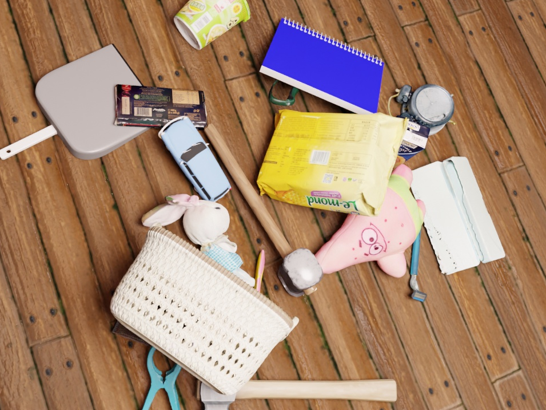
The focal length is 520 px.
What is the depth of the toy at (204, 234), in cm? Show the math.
Endpoints: (141, 219), (255, 284)
Real size ≈ 20.9 cm
Size in pixels = √((255 − 141)² + (284 − 219)²) = 131 px
Depth = focal length × real size / size in pixels = 520 × 20.9 / 131 = 83.0 cm
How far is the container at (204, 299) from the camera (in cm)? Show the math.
Endpoints: (129, 266), (265, 360)
Real size ≈ 22.9 cm
Size in pixels = √((265 − 129)² + (360 − 266)²) = 165 px
Depth = focal length × real size / size in pixels = 520 × 22.9 / 165 = 72.2 cm
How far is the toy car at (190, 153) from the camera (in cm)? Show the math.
Endpoints: (170, 120), (221, 197)
Real size ≈ 15.1 cm
Size in pixels = √((221 − 170)² + (197 − 120)²) = 92 px
Depth = focal length × real size / size in pixels = 520 × 15.1 / 92 = 85.3 cm
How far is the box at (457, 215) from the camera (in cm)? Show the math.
Endpoints: (436, 161), (474, 266)
Real size ≈ 20.2 cm
Size in pixels = √((474 − 436)² + (266 − 161)²) = 112 px
Depth = focal length × real size / size in pixels = 520 × 20.2 / 112 = 93.8 cm
